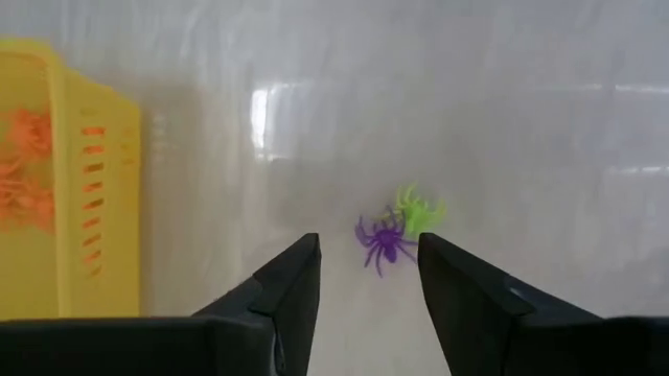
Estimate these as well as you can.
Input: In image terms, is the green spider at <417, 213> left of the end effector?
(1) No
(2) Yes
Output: 1
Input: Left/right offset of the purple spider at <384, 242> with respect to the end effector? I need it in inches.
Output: 0.4 in to the right.
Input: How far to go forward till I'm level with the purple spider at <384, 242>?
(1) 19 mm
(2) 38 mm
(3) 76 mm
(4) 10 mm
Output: 2
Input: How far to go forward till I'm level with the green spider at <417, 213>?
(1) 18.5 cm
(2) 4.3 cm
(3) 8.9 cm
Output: 2
